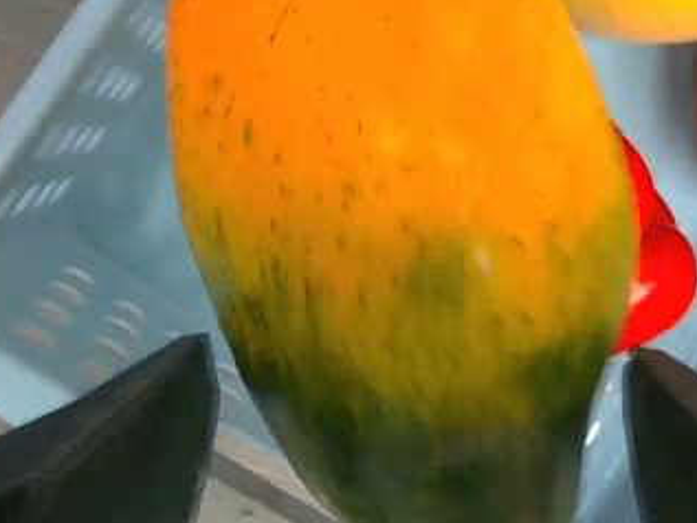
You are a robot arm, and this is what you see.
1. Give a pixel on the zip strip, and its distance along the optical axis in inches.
no zip strip in this image
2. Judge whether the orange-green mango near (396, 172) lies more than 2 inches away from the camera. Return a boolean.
true
